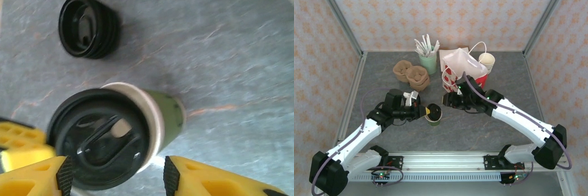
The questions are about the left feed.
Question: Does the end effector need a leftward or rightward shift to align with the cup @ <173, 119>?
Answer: right

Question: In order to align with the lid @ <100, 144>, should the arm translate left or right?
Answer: left

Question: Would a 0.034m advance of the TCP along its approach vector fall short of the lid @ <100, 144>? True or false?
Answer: true

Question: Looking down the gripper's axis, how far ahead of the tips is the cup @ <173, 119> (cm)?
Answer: 12.2cm

